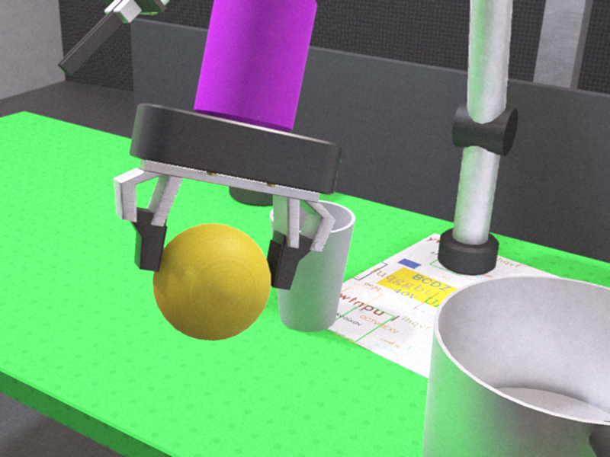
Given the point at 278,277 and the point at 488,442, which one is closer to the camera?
the point at 278,277

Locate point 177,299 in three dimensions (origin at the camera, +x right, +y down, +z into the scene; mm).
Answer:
(-68, 38, 417)

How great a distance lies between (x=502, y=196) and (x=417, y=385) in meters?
0.688

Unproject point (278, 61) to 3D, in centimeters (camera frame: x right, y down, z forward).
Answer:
(-1.4, -8.8, 41.3)

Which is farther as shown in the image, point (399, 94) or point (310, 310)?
point (399, 94)

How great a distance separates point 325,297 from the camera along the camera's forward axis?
0.766 metres

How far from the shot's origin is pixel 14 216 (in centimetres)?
101.4

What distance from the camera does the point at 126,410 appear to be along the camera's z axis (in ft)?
2.163

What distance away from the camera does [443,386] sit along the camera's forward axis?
55.7 cm

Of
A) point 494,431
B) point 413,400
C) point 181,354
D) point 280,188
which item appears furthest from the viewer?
point 181,354

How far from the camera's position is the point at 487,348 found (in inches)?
26.79

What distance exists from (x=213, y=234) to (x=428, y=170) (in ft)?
3.281

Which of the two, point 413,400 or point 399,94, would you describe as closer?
point 413,400

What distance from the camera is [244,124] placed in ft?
1.357

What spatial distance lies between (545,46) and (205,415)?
2160 millimetres

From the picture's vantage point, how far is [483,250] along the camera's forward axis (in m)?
0.897

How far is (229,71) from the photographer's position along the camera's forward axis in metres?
0.411

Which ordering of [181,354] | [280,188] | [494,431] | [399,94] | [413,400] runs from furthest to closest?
[399,94], [181,354], [413,400], [494,431], [280,188]

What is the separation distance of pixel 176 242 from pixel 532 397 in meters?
0.403

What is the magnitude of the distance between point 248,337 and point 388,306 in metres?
0.160

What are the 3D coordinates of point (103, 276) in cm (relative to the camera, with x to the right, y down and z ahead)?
(-22.5, 5.4, 87.4)

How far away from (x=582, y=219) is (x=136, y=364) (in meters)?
0.826

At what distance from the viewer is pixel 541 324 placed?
67.8 centimetres
